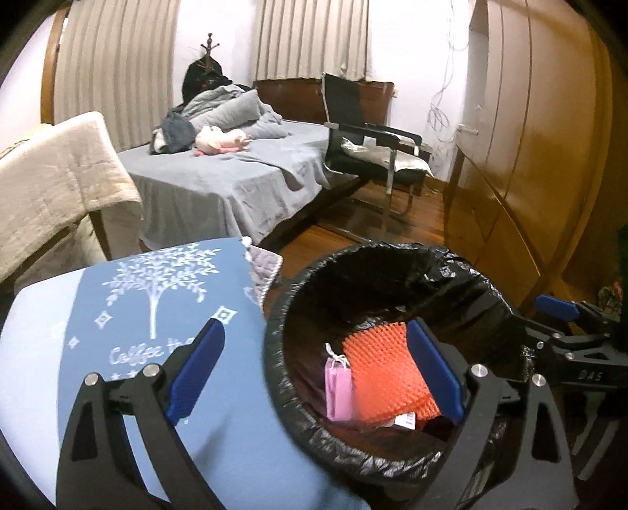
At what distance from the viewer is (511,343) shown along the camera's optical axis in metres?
0.23

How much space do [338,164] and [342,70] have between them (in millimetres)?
1684

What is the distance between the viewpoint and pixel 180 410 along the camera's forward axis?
2.37 inches

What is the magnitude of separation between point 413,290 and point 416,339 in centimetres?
29.6

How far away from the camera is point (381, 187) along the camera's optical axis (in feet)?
7.25

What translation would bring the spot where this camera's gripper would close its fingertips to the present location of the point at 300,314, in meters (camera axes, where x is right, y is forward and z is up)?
(-0.019, 0.162, -0.035)

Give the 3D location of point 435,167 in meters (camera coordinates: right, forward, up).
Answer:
(1.239, 2.177, 0.939)

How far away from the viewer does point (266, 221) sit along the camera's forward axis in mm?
1000

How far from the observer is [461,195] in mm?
1227

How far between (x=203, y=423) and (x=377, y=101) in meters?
2.63

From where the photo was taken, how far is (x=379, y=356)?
0.32 m

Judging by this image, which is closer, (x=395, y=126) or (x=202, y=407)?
(x=202, y=407)

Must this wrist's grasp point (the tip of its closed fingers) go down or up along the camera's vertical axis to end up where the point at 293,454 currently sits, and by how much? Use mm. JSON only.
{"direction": "down", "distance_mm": 132}

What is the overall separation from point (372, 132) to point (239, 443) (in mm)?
1178

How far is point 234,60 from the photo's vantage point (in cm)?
236.6

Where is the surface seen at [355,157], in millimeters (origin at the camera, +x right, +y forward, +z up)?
(216, 1225, 546)

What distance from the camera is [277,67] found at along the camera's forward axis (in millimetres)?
2233

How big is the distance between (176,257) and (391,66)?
2650mm

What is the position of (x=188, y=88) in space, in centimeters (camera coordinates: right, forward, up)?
(-154.8, 208.9, 205.3)

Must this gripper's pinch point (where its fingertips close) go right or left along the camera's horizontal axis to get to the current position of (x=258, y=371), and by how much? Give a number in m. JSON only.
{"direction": "left", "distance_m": 0.058}

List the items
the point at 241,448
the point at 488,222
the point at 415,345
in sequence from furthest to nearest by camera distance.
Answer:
the point at 488,222 → the point at 241,448 → the point at 415,345

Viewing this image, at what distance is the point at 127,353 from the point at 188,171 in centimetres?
86.9

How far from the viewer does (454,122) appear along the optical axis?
1.84m

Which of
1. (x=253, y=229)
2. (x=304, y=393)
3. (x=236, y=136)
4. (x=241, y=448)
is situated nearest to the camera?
(x=241, y=448)

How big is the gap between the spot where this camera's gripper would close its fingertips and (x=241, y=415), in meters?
0.14

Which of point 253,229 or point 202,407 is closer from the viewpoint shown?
point 202,407

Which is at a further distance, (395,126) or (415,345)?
(395,126)
